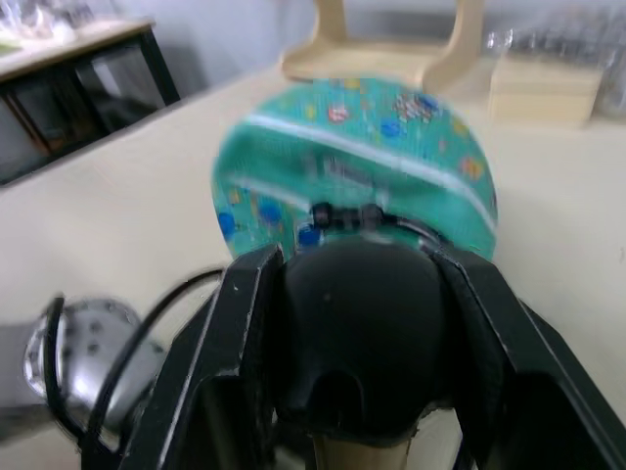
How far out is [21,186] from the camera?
614 millimetres

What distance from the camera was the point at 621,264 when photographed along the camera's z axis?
29.1cm

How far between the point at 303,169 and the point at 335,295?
0.560 ft

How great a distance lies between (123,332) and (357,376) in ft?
0.620

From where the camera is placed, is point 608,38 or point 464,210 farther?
point 608,38

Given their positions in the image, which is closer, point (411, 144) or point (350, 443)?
point (350, 443)

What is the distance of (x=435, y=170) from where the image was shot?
0.202m

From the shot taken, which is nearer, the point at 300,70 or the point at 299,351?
the point at 299,351

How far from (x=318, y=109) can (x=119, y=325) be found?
6.58 inches

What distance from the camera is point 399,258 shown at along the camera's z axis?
7.8 centimetres

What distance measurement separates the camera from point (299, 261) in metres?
0.081

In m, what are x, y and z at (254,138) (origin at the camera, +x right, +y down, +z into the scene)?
(-0.036, -0.058, 0.242)

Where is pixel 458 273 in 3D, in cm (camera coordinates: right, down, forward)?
(2.9, 0.9, 7.5)

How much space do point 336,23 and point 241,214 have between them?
67.1 cm

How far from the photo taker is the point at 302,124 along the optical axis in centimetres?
22.0

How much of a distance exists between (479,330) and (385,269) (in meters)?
0.020

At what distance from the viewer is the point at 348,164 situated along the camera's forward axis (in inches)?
8.43

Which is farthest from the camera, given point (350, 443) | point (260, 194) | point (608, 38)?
point (608, 38)

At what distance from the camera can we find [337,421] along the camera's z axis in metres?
0.063

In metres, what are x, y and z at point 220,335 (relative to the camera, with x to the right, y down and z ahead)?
(-0.015, 0.017, 0.063)

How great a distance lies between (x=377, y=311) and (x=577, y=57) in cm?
52.7

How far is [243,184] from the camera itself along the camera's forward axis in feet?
0.849

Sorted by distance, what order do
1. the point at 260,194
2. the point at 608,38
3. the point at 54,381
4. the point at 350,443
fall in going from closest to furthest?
the point at 350,443 → the point at 54,381 → the point at 260,194 → the point at 608,38
